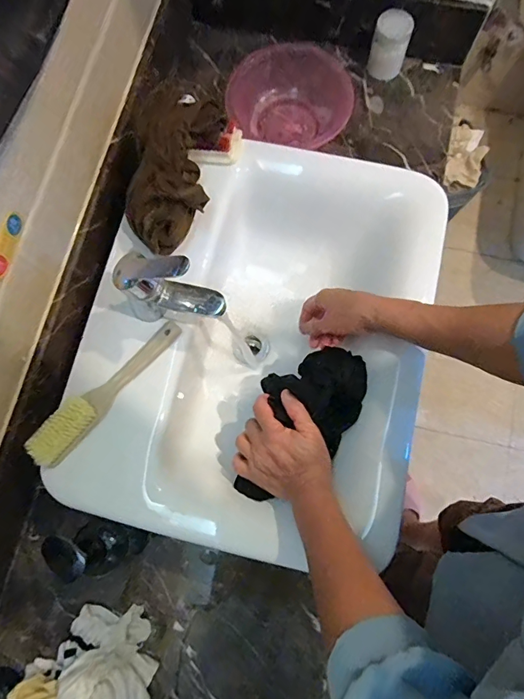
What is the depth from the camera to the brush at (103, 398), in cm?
52.5
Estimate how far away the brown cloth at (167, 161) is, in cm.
54.2
